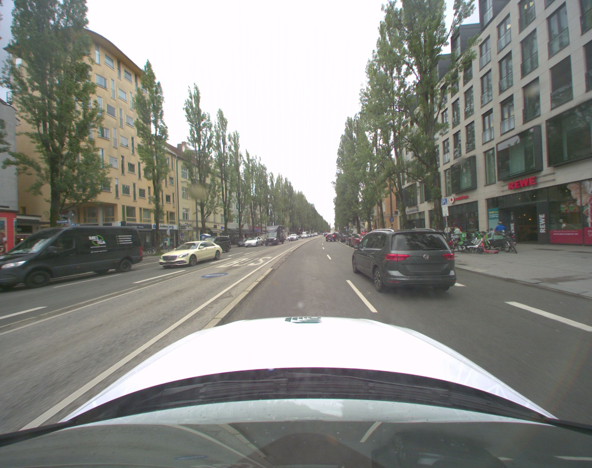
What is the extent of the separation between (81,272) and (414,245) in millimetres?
14271

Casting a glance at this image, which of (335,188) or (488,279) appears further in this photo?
(335,188)

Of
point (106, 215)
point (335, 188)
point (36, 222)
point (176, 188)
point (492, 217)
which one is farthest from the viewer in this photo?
point (335, 188)

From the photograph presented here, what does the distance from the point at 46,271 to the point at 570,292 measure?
1752 cm

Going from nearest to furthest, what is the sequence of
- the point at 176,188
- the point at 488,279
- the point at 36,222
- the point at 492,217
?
1. the point at 488,279
2. the point at 492,217
3. the point at 36,222
4. the point at 176,188

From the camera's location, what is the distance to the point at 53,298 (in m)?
6.80

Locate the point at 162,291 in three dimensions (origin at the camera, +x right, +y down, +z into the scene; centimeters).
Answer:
(-385, 164, 622)

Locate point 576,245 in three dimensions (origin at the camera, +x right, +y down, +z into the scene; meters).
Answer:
(16.93, 0.78, 13.56)

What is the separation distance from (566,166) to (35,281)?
28.8 m

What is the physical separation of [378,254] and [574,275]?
6268 millimetres

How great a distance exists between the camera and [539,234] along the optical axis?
607 inches

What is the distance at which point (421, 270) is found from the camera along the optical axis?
4784 mm

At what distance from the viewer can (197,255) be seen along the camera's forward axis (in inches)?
552

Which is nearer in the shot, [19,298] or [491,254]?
[19,298]

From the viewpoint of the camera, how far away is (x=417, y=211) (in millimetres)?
32923

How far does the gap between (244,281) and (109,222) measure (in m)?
29.9

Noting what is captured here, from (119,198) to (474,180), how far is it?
39.6 m

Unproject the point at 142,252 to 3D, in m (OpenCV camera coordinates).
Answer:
(-9.86, 1.24, 13.86)

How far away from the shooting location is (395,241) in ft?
16.7

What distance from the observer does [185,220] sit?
39.9 m

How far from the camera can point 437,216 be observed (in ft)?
54.6

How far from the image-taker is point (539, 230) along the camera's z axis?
15.4 m

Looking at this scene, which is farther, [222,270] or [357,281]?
[222,270]
